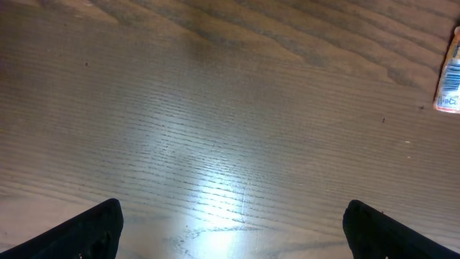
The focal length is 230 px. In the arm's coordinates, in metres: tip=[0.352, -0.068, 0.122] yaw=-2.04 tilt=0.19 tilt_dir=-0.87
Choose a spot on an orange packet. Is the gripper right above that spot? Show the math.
Orange packet: at (446, 103)
Going straight down, the gripper lands at: (220, 125)
Error right in the picture ≈ 0.228 m
Error up in the picture ≈ 0.022 m
Picture right, in the arm's axes = (cos(yaw), sin(yaw)) = (cos(-2.04), sin(-2.04)) = (-0.452, -0.892)
Picture up, in the arm's axes = (-sin(yaw), cos(yaw)) = (0.892, -0.452)
Move = error right · picture right + error up · picture up = 0.228 · (-0.452, -0.892) + 0.022 · (0.892, -0.452) = (-0.083, -0.213) m
Target = tip + move = (0.352, -0.068) + (-0.083, -0.213) = (0.269, -0.281) m
Length of the move = √((-0.083)² + (-0.213)²) = 0.229 m
Lined up (within 0.02 m)? 0.229 ≥ 0.02, so no
